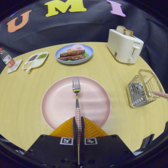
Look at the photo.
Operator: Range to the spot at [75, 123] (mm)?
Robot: That's 111 millimetres.
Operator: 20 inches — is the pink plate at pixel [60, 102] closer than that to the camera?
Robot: Yes.
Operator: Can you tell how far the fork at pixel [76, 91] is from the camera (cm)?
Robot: Maybe 19.3 centimetres.
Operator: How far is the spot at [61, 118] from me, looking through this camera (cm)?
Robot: The camera is 18.3 centimetres from the spot at [61, 118].
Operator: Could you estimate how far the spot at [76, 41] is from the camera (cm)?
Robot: That's 56.7 centimetres.
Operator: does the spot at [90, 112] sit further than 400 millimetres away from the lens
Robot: No.
